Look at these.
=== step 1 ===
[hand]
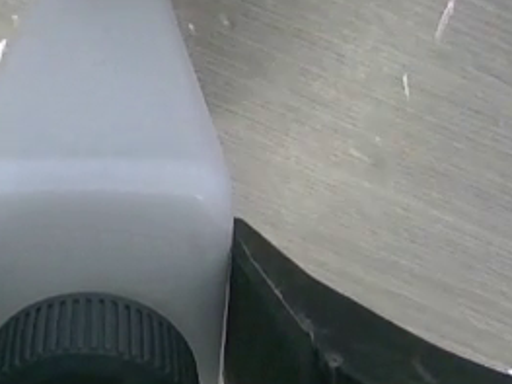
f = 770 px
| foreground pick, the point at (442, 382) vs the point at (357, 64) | The point at (442, 382). |
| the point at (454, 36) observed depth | 0.276 m. |
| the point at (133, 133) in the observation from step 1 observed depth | 0.125 m. |
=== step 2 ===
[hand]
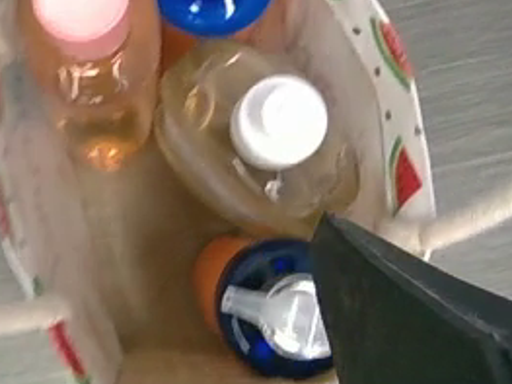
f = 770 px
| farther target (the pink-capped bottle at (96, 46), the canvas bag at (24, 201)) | The canvas bag. |
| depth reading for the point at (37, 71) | 0.268 m. |
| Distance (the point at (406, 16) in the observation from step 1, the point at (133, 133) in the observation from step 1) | 0.171 m. |
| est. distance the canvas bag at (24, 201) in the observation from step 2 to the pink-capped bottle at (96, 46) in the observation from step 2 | 0.095 m. |
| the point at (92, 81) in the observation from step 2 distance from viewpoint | 0.268 m. |
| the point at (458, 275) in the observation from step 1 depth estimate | 0.314 m. |
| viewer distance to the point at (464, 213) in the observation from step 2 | 0.282 m. |
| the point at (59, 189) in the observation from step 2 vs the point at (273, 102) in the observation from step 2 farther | The point at (59, 189) in the observation from step 2. |
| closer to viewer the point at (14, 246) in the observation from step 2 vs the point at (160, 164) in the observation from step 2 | The point at (14, 246) in the observation from step 2. |
